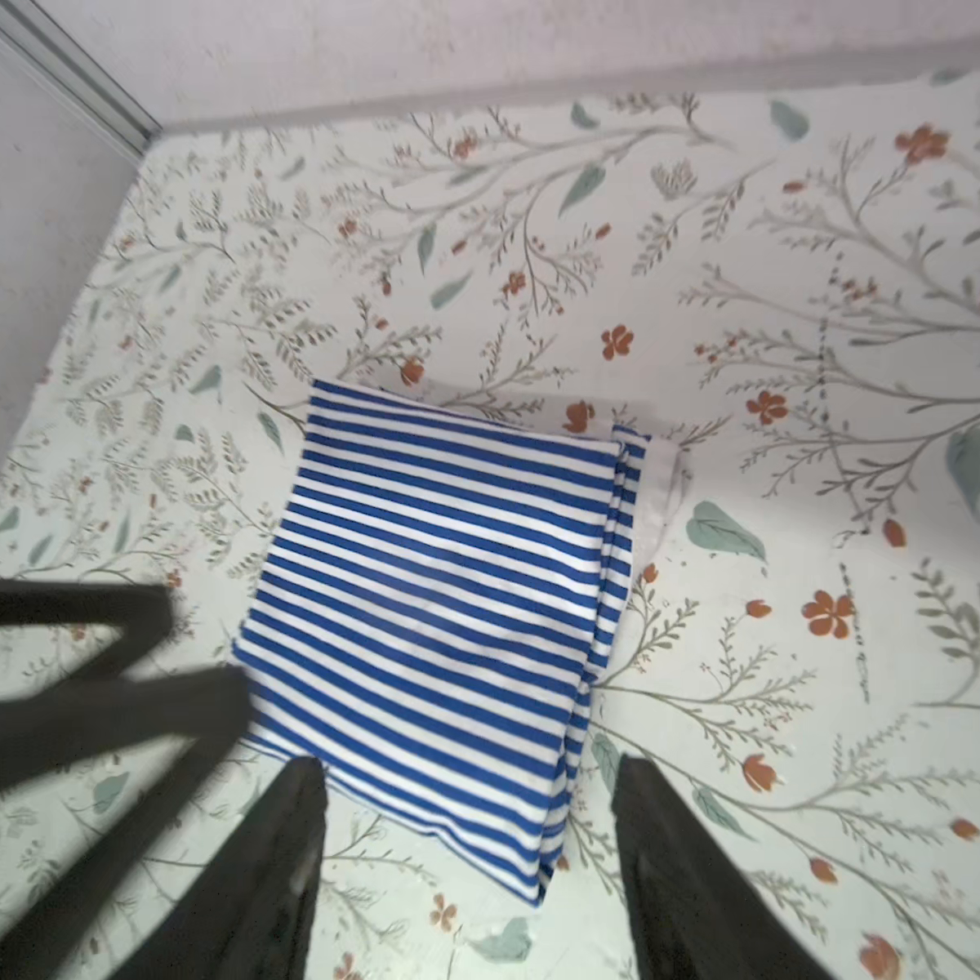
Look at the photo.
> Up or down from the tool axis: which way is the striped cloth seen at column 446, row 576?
down
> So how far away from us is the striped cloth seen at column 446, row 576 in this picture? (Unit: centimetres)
25.3 cm
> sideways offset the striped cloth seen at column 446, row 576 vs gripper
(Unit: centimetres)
0.9 cm left
